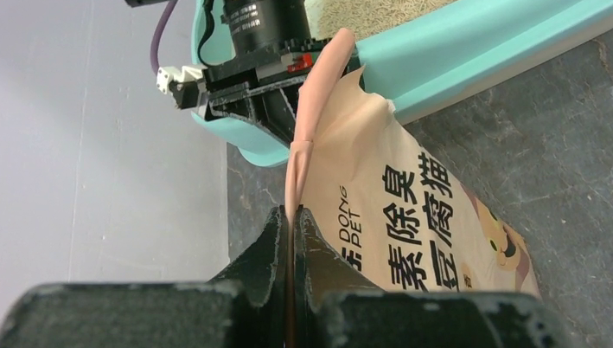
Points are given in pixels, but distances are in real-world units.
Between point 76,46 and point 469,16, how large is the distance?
1.807ft

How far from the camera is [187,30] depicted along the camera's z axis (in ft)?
2.281

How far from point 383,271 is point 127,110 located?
54.4 centimetres

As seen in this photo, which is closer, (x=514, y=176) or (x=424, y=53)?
(x=424, y=53)

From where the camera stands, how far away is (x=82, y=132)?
1.742 feet

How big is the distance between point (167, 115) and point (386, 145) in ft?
1.722

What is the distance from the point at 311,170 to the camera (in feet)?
0.535

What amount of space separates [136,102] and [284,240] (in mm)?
574

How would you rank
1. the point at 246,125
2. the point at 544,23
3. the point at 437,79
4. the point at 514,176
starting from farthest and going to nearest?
the point at 246,125, the point at 514,176, the point at 437,79, the point at 544,23

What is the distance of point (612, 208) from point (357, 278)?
30.0cm

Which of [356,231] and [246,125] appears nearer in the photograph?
[356,231]

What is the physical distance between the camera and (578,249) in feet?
0.974

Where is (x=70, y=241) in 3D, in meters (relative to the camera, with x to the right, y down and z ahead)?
(-0.318, 0.090, 0.492)

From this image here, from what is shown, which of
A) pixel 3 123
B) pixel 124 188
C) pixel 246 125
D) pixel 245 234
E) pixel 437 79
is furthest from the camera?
pixel 245 234

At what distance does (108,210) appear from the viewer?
21.03 inches

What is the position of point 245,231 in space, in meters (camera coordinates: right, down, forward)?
(-0.101, 0.094, 0.609)

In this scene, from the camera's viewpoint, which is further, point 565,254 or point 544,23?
point 565,254

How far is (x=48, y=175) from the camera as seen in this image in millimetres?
491

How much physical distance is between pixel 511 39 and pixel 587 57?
0.331ft

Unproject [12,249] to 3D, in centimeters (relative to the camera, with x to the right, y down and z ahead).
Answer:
(-36.2, 9.3, 44.7)

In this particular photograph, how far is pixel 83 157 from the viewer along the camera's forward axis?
525mm

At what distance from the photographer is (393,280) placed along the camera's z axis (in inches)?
6.67

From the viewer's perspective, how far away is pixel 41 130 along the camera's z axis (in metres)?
0.495
